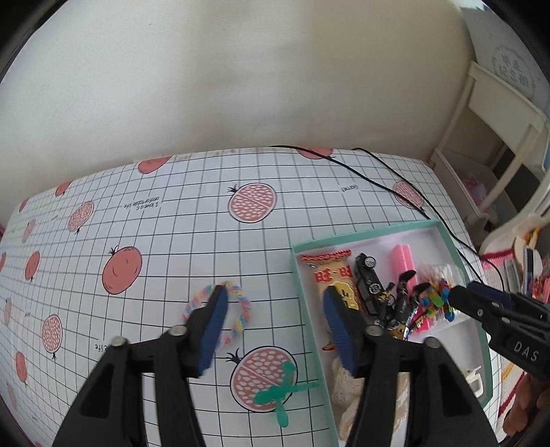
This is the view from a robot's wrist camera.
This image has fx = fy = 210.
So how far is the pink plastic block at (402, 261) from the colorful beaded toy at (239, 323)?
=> About 191 millimetres.
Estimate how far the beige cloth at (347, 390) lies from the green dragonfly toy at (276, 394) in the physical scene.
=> About 64 millimetres.
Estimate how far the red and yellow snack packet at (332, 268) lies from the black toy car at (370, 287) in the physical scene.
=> About 42 millimetres.
